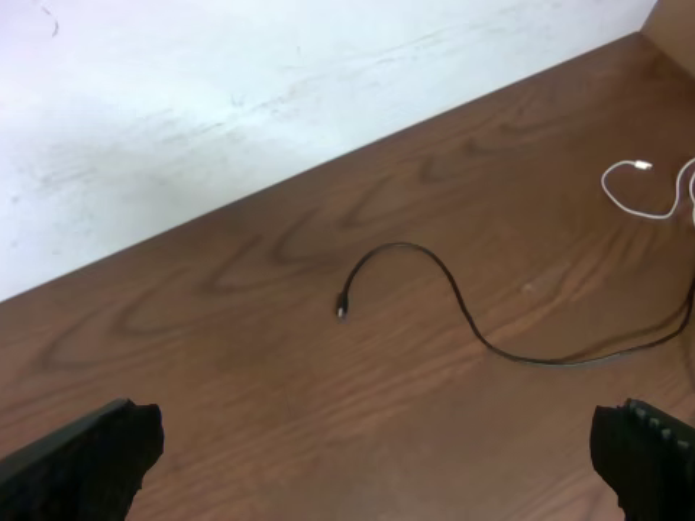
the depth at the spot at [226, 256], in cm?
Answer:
62.1 centimeters
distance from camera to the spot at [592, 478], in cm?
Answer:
49.2 centimeters
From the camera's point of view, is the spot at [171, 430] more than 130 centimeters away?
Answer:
No
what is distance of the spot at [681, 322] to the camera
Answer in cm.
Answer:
57.5 centimeters
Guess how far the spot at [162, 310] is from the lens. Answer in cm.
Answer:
58.6 centimeters
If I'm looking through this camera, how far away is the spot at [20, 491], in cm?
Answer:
6.4 centimeters
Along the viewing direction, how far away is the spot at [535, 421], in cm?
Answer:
52.0 centimeters
